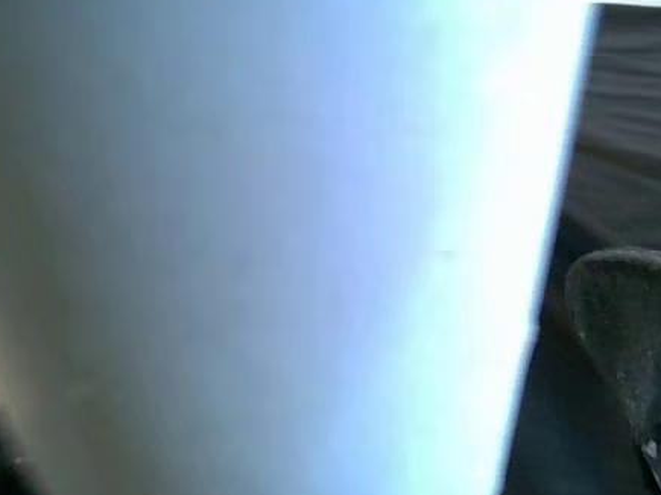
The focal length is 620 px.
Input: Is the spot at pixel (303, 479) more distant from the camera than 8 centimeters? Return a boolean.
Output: False
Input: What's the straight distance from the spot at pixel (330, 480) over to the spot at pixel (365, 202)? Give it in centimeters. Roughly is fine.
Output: ~2 centimeters
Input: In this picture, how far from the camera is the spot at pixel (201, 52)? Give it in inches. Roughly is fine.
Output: ~2 inches
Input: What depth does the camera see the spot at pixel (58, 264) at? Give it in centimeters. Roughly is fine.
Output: ~5 centimeters
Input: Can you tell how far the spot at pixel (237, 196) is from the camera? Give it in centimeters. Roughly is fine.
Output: ~5 centimeters
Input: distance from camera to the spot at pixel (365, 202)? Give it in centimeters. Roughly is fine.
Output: ~5 centimeters
